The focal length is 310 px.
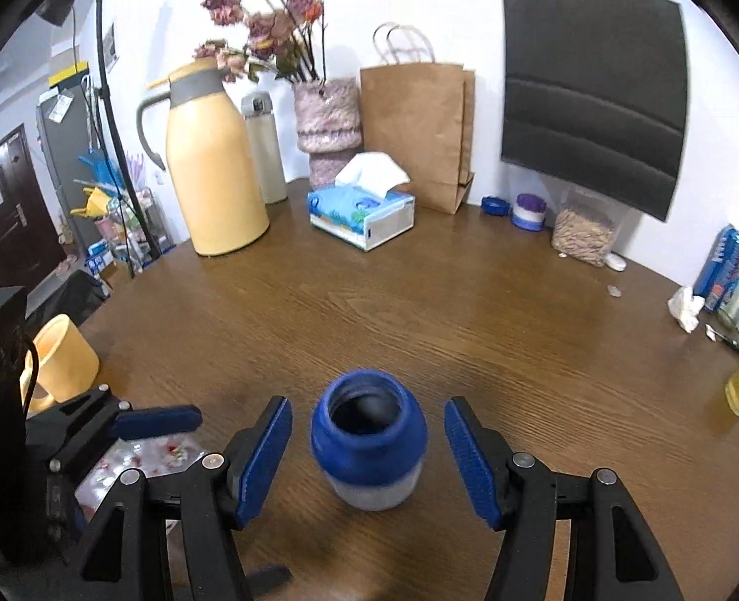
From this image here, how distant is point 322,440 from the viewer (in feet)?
0.42

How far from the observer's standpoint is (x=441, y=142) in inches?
17.47

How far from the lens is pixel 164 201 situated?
4.382ft

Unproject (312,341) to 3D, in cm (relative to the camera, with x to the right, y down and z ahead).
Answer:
(-5.6, 4.0, 29.4)

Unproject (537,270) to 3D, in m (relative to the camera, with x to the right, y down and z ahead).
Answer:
(0.227, -0.044, 0.369)

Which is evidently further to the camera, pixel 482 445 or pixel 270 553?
pixel 270 553

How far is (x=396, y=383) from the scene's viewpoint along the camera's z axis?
0.14m

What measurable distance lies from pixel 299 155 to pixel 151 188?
1.30 meters

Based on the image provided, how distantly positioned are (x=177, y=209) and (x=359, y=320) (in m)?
1.50

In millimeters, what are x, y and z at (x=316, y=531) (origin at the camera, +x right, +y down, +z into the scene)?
(-36, 153, 159)

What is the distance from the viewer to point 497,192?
50.5 cm

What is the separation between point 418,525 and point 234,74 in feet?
2.24

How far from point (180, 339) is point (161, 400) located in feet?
0.28

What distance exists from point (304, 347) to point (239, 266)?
19.6 centimetres

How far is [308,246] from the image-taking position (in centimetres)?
43.5

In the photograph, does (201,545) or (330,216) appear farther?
(330,216)

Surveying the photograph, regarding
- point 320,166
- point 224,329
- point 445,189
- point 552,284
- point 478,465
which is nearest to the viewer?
point 478,465

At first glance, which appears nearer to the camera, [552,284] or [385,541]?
[385,541]

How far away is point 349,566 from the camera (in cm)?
14.0

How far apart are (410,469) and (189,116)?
0.47 m

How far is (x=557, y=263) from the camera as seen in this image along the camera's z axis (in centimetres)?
38.1

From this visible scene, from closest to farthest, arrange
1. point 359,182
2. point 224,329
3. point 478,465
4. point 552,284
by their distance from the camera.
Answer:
point 478,465 < point 224,329 < point 552,284 < point 359,182

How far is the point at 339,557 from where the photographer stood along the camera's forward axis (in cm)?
14.4
